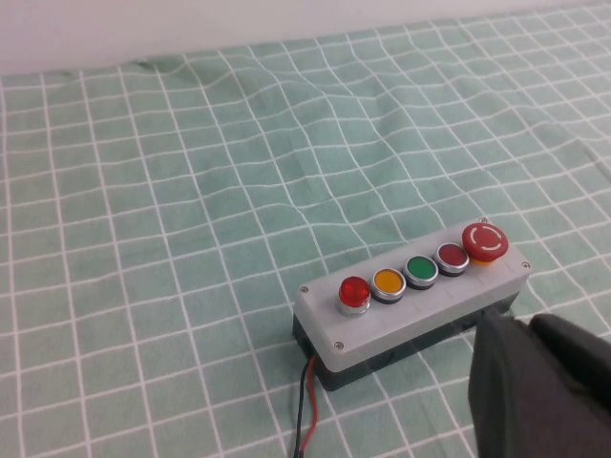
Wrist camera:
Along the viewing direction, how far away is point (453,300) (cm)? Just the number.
47.9
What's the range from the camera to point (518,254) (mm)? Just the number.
513
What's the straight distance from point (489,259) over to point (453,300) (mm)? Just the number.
50
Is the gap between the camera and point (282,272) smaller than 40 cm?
no
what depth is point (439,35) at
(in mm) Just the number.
852
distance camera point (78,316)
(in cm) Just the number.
52.3
